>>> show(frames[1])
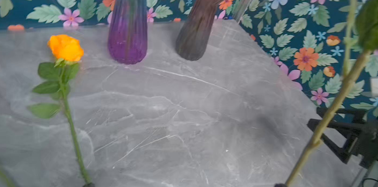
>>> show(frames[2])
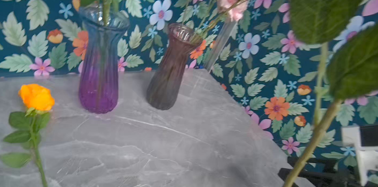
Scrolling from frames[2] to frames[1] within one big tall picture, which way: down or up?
down
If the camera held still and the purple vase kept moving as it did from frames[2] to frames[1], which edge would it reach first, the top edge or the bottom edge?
the top edge
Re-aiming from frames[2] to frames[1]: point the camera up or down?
down
